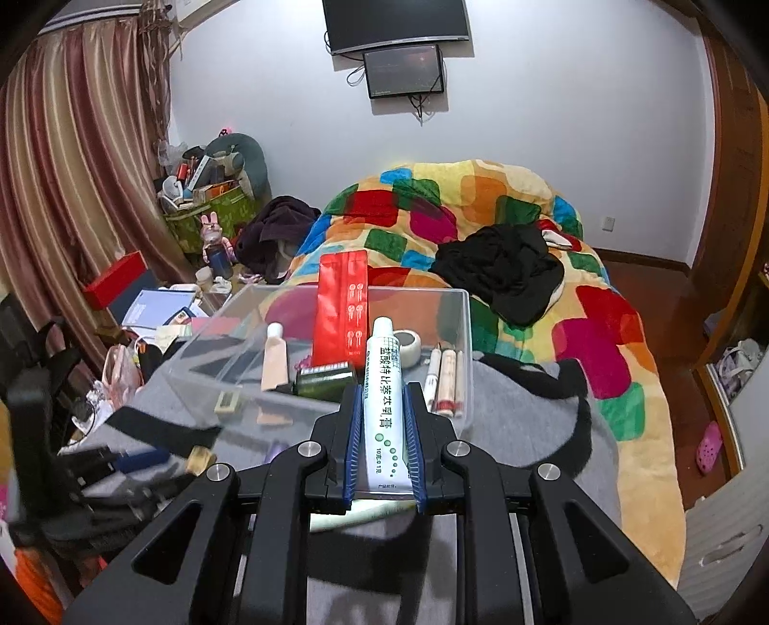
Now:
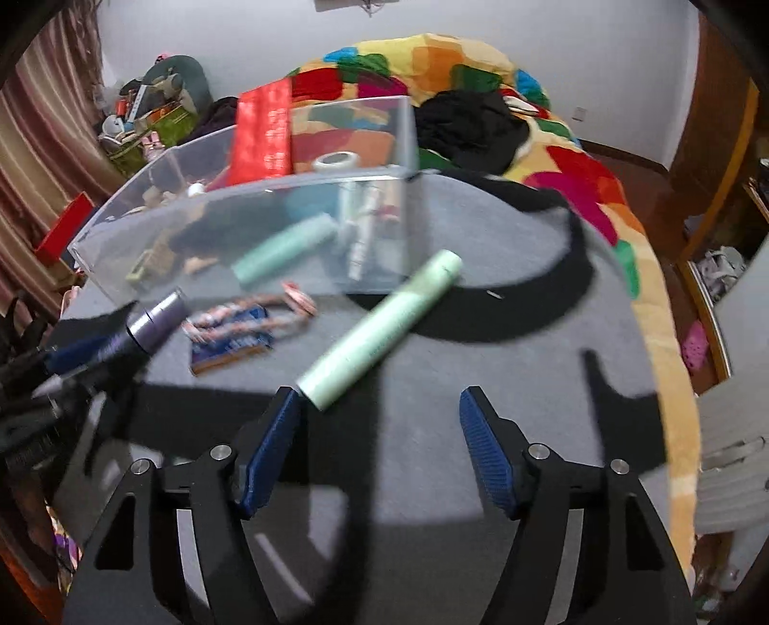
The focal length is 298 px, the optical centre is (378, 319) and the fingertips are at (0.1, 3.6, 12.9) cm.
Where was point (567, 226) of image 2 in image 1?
[577, 413]
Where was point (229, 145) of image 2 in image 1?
[309, 302]
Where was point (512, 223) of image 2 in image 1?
[534, 413]
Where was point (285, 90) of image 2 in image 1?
[361, 262]
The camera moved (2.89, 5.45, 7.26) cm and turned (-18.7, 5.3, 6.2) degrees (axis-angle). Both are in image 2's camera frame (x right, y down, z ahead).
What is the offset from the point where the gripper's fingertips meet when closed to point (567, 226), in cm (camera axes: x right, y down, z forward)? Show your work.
In image 1: (577, 413)
Lens distortion: too large to triangulate
Depth by eye ≈ 17.1 cm
Right of the camera ≈ 13.3 cm
Down from the camera ≈ -6.5 cm
From the fingertips = (right, down, depth) - fingertips = (13.3, -6.5, 17.1) - (0.1, 3.6, 12.9) = (13.2, -10.1, 4.2) cm
If I closed now, would that point be between the fingertips? no
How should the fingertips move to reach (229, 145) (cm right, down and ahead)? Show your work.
In image 1: (309, 302)
Lens distortion: too large to triangulate
Depth by eye ≈ 22.3 cm
Right of the camera ≈ -14.2 cm
Down from the camera ≈ -16.6 cm
From the fingertips = (right, down, depth) - fingertips = (-14.2, -16.6, 22.3) - (0.1, 3.6, 12.9) = (-14.3, -20.2, 9.4) cm
If I closed now, would that point be between the fingertips? no
